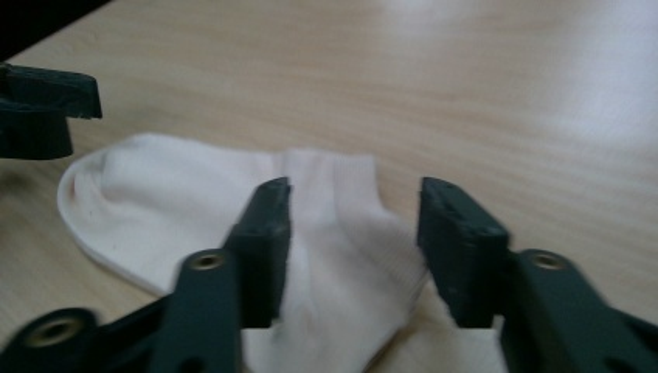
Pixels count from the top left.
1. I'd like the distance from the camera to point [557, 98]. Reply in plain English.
The z-distance from the camera to point [557, 98] is 17.1 centimeters.
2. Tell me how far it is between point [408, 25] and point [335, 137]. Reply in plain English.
A straight line from point [408, 25] to point [335, 137] would be 12.4 centimeters long.
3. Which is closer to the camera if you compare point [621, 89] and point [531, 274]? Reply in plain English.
Looking at point [621, 89] and point [531, 274], what sits nearer the lens is point [531, 274].
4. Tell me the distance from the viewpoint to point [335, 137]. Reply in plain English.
Point [335, 137] sits 18.5 centimeters from the camera.
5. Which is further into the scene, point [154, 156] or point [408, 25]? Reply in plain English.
Of point [154, 156] and point [408, 25], the more remote from the camera is point [408, 25].
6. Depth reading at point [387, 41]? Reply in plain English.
The distance from the camera to point [387, 41] comes out to 23.9 centimeters.
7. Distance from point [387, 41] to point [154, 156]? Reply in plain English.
The estimated distance from point [387, 41] to point [154, 156] is 17.1 centimeters.
